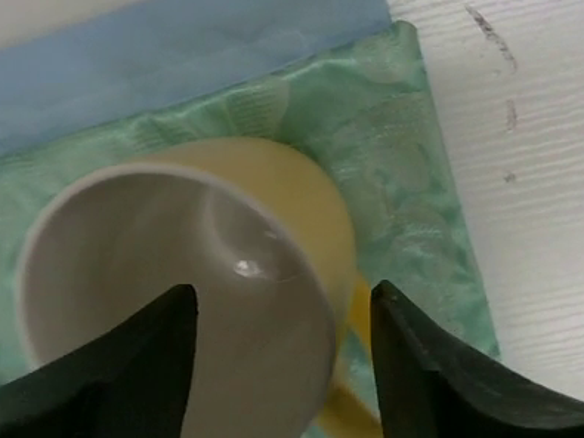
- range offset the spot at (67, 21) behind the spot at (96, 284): 65 mm
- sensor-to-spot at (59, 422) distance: 68 mm
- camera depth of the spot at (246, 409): 160 mm
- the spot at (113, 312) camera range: 166 mm
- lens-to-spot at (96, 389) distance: 81 mm
